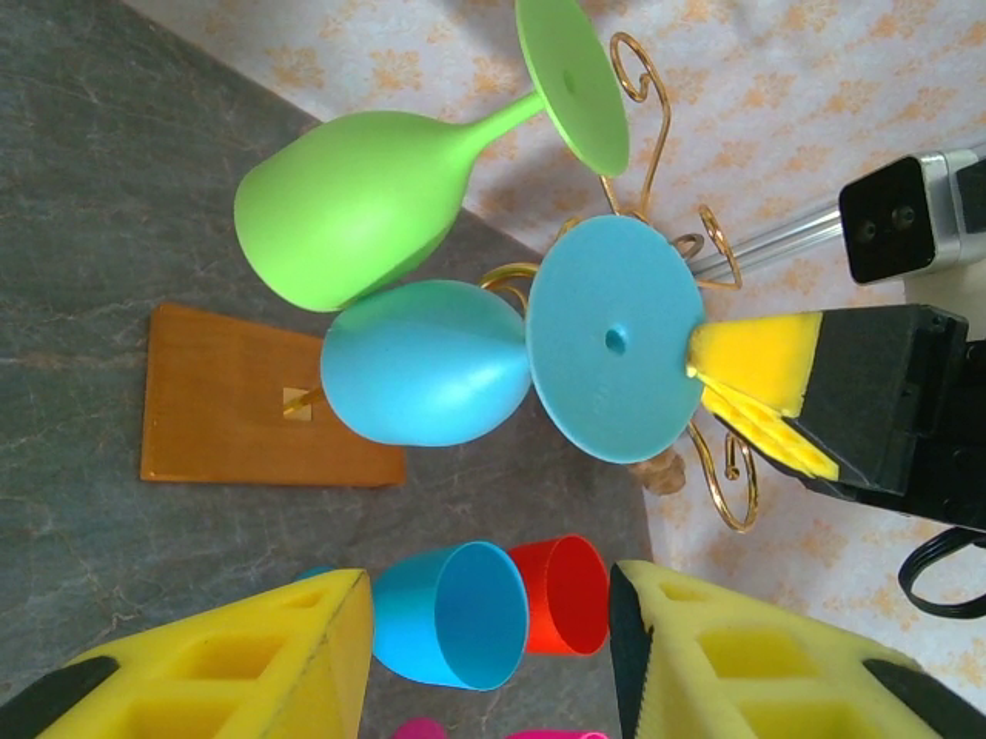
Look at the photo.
The approach depth from the fingertips to the red cup at x=563, y=570 is about 28 cm.
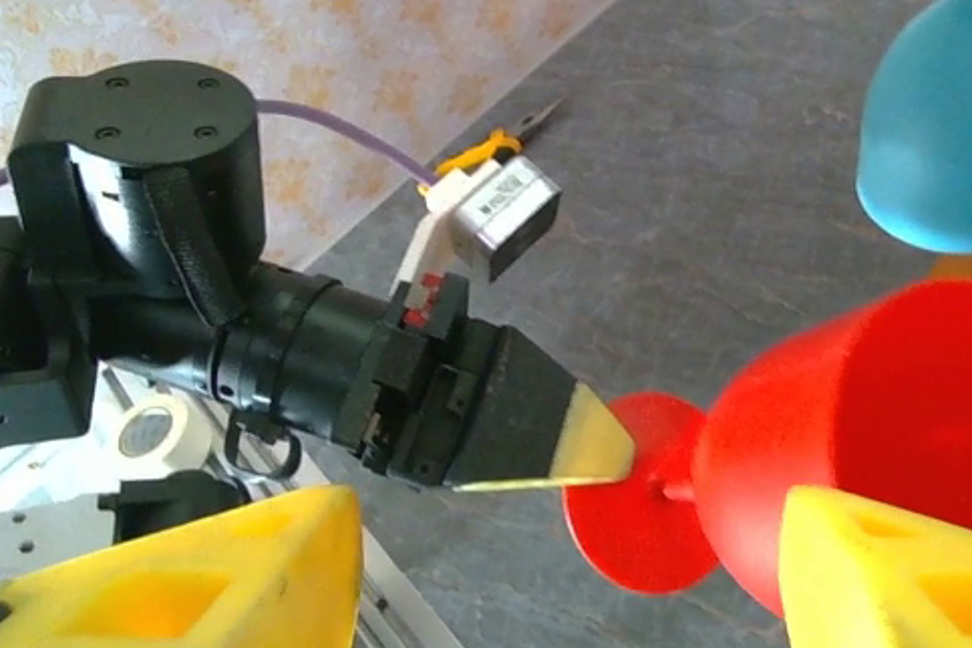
The approach depth from the fingertips to the red cup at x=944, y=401 is about 8 cm.
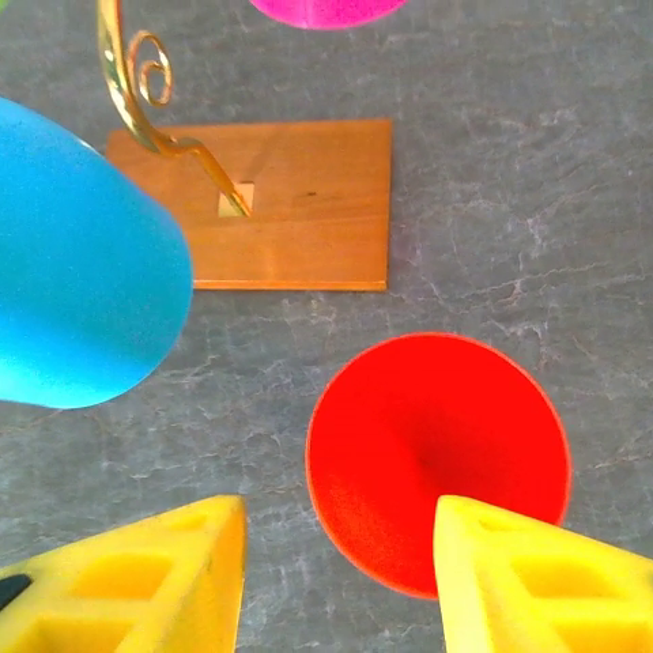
The approach depth from the fingertips to the red cup at x=493, y=429 is about 8 cm.
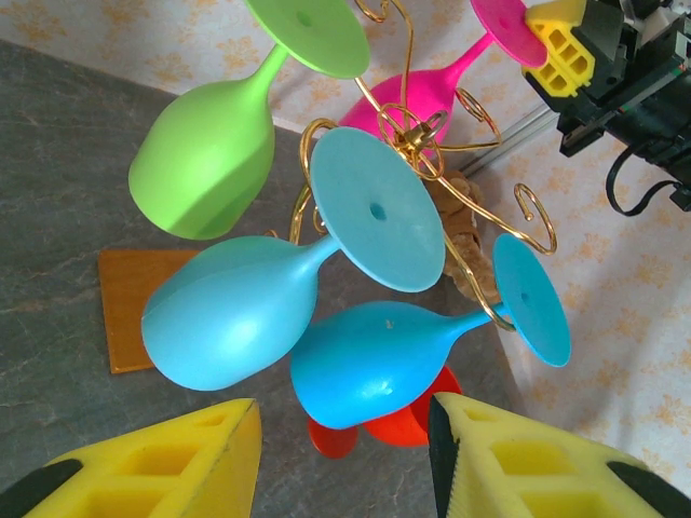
The approach depth from the fingertips to the red cup at x=404, y=426 is about 22 cm.
